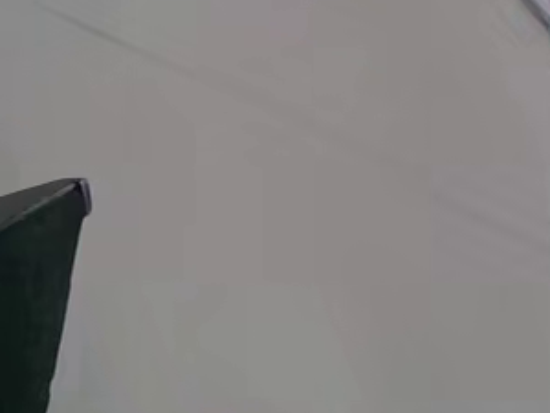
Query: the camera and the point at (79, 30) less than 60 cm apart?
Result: Yep.
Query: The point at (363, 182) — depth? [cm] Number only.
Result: 35.3
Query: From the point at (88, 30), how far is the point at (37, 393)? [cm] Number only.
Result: 30.7
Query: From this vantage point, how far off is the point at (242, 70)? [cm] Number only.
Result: 37.5
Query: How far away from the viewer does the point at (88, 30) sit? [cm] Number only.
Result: 36.5
